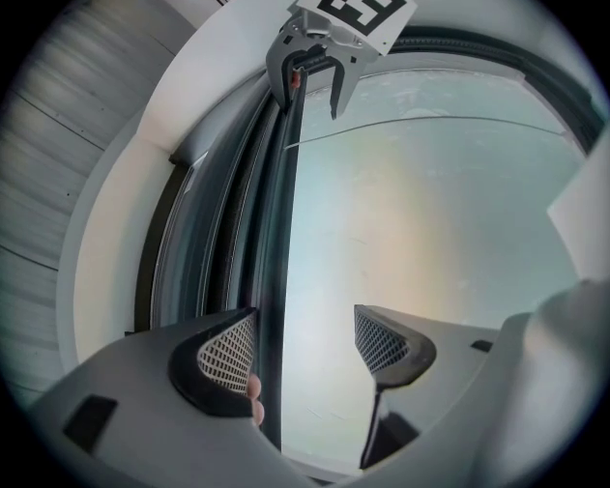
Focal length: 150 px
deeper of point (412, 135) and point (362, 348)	point (412, 135)
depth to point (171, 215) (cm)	54.2
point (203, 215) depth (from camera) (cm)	9.8
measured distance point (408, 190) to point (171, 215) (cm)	85.1
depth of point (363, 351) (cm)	7.6
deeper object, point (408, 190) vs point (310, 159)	point (310, 159)
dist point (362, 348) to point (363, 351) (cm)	0.2
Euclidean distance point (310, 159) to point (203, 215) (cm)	18.3
